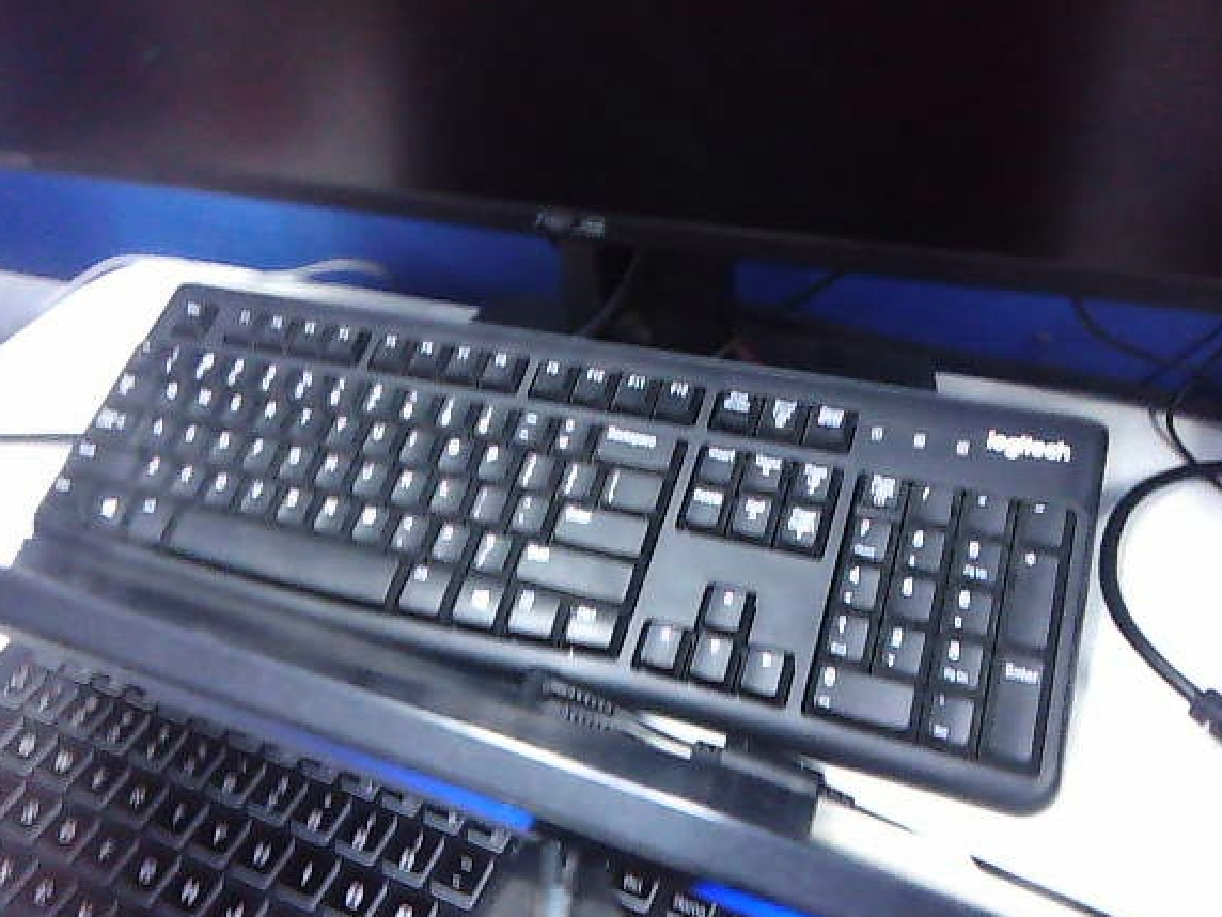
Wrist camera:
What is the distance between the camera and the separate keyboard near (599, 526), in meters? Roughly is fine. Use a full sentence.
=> The z-distance from the camera to the separate keyboard near (599, 526) is 0.38 m.
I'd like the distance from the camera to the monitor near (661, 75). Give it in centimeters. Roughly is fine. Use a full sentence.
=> The camera is separated from the monitor near (661, 75) by 30 cm.
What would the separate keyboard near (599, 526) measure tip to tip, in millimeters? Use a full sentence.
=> Tip to tip, the separate keyboard near (599, 526) measures about 440 mm.
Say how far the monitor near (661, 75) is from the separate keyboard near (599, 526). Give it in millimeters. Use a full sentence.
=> Going straight from the monitor near (661, 75) to the separate keyboard near (599, 526) covers 169 mm.
